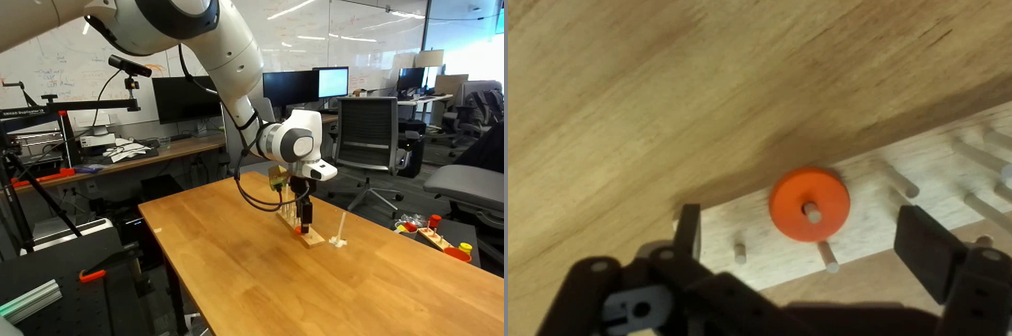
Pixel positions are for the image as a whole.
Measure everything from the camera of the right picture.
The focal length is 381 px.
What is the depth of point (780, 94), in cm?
18.2
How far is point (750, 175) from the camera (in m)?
0.20
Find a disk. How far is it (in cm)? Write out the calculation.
Pixel: (787, 205)
Edge pixels: (768, 205), (849, 205)
Apparent size = 849 − 768 = 81 px
Real size ≈ 3.9 cm
Distance = focal length × real size ÷ apparent size = 381 × 3.9 ÷ 81 = 18.3 cm
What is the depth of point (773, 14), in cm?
17.1
